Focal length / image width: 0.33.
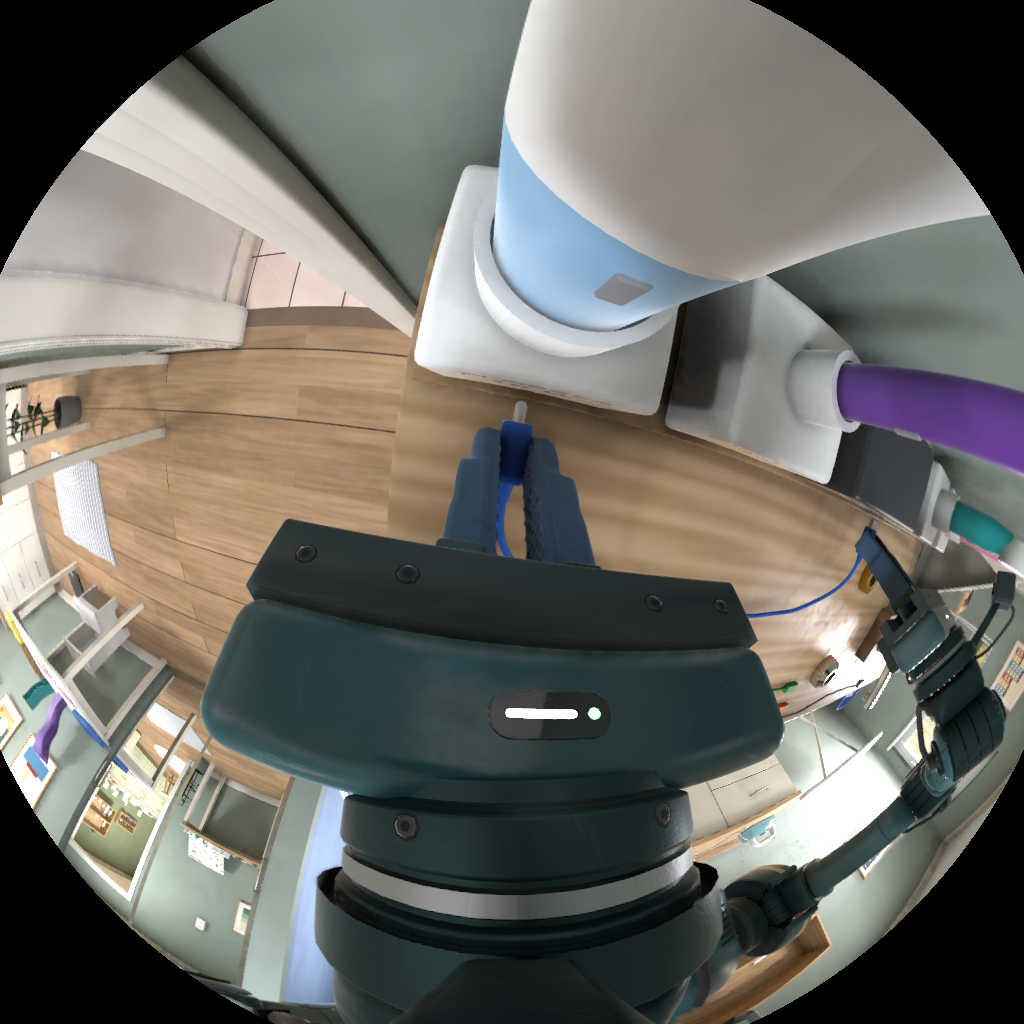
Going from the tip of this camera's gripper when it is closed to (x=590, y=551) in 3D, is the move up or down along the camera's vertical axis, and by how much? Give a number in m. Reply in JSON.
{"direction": "down", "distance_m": 0.038}

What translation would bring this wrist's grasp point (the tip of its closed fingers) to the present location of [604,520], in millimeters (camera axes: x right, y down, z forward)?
(59, 32, 62)

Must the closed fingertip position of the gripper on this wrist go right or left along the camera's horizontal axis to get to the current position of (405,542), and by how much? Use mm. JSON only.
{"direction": "left", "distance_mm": 21}

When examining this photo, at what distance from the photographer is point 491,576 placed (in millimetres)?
64

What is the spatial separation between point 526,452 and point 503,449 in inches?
0.40

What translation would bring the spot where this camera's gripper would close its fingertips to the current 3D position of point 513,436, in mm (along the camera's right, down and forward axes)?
(1, -5, -8)

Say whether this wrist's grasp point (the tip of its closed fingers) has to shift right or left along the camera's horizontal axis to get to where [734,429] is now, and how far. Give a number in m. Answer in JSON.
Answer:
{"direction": "right", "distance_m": 0.088}

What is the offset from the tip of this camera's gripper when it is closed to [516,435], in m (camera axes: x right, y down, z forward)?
(0.002, -0.006, -0.008)

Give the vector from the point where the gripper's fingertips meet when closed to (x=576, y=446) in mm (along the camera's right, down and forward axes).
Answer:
(38, -12, 44)

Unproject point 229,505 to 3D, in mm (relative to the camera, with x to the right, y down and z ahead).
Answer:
(-1115, -26, 1019)

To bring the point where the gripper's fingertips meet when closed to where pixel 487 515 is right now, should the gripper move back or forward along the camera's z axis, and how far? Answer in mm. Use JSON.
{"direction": "back", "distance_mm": 53}

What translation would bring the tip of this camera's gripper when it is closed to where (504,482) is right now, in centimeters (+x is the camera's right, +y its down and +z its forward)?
(-0.3, 1.4, -0.2)

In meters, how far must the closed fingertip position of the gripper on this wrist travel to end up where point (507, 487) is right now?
0.016

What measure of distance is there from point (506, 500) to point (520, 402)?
0.044 m

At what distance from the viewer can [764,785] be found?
102.8 cm

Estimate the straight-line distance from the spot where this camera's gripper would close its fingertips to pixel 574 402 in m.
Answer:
0.043

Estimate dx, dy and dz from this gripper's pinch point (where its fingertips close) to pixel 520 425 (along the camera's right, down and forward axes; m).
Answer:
(0.004, -0.010, -0.009)

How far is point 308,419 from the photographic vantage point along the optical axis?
3.136ft

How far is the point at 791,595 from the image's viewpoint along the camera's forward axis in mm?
260

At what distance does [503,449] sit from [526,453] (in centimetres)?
1.0
